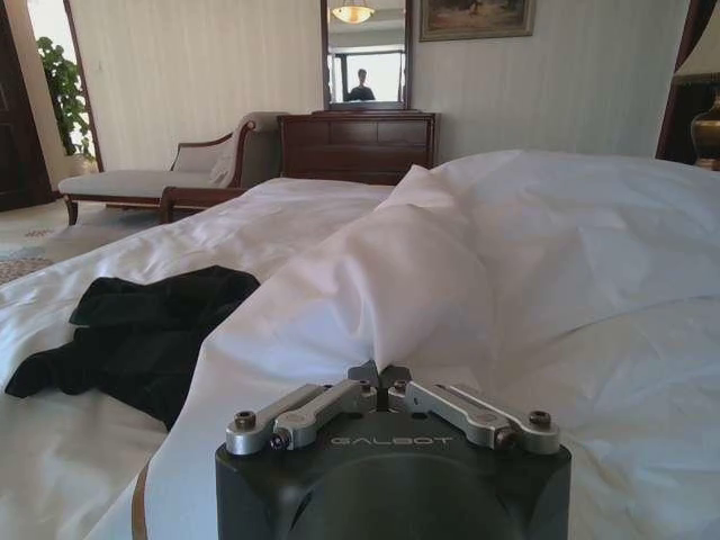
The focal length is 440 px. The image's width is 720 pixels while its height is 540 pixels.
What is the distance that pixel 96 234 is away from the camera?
3.451m

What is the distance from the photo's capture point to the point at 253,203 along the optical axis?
140.6 cm

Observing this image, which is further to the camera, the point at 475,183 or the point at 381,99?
the point at 381,99

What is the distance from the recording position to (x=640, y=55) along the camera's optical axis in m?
2.931

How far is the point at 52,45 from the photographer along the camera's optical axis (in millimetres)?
4312

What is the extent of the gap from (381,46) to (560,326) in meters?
3.379

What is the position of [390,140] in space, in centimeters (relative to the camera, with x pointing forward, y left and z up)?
(307.3, -26.1, 92.6)

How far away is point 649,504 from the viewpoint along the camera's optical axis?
33.2 cm

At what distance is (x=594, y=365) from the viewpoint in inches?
14.46

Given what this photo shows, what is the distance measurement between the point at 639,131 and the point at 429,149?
1504 mm

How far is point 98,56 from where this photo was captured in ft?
12.832

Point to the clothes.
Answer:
[135, 333]

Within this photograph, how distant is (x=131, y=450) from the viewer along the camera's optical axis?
1.302ft

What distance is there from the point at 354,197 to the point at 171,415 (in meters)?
1.098

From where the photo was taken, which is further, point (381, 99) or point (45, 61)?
point (45, 61)

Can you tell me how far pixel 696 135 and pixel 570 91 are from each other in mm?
1333

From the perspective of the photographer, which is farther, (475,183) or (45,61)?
(45,61)

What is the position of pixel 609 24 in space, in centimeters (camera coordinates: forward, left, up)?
(291.9, -171.1, 166.5)
